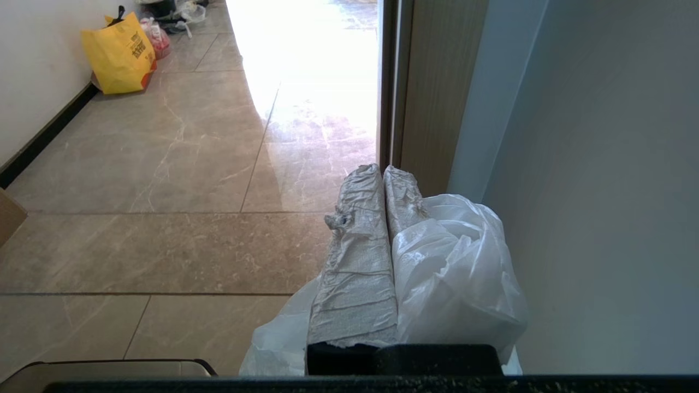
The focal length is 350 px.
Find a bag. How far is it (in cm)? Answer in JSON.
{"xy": [120, 52], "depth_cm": 136.8}
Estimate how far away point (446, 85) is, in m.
0.427
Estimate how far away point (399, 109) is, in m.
0.466
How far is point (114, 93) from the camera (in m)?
1.458
